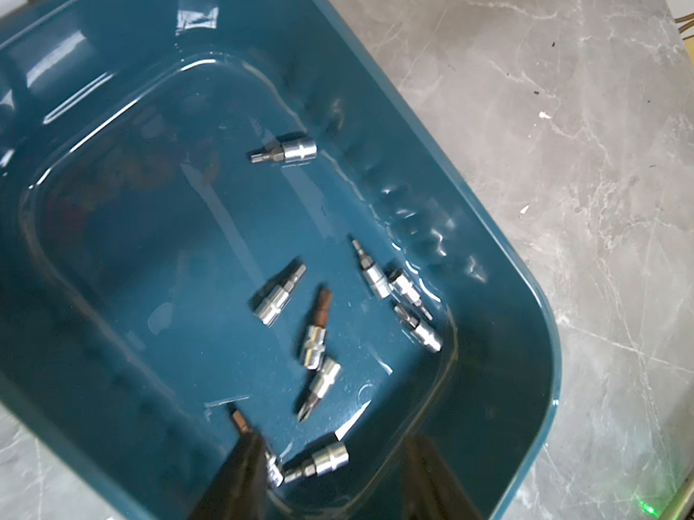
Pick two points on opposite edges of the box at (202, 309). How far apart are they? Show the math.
True size ≈ 16.7 cm
Opposite edges: (38, 437), (430, 135)
Size in pixels = sqrt((430 - 38)^2 + (437 - 135)^2) = 495 px
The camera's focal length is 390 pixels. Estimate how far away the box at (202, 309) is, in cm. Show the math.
Depth = focal length * true size / size in pixels = 390 * 16.7 / 495 = 13.2 cm
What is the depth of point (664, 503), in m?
0.293
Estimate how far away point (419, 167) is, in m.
0.176
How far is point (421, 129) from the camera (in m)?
0.165
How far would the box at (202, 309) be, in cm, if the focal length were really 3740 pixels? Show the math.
Depth = focal length * true size / size in pixels = 3740 * 16.7 / 495 = 126.2 cm
